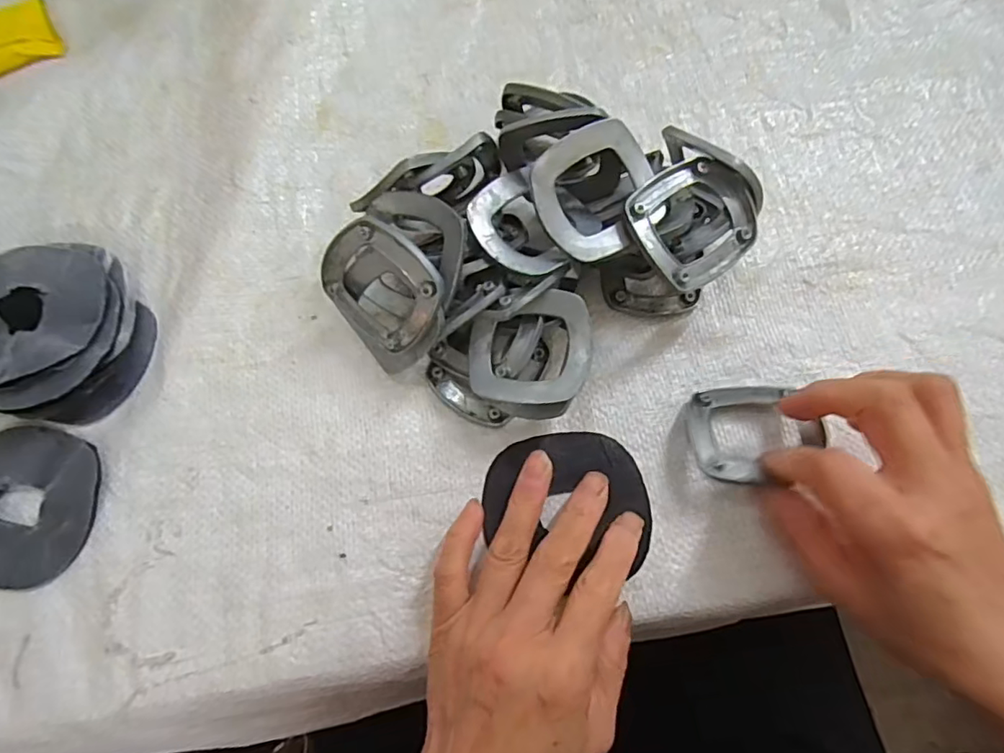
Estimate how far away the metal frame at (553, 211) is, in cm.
26.7
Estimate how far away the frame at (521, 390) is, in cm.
27.6
